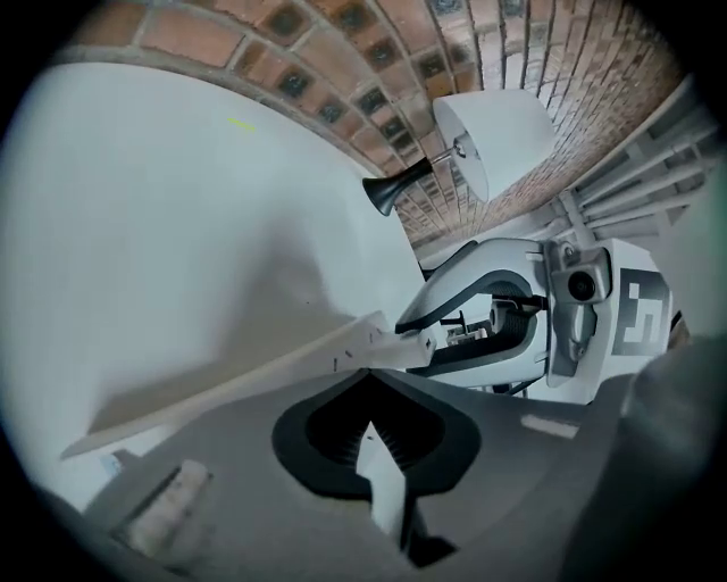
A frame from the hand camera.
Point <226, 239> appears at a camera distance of 0.090 m.
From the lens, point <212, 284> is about 0.077 m away.
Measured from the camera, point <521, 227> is 2.024 m away.
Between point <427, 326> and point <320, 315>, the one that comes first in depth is point <427, 326>.
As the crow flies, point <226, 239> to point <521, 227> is 3.280 m.
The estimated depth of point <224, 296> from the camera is 0.081 m.
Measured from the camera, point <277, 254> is 0.119 m away.
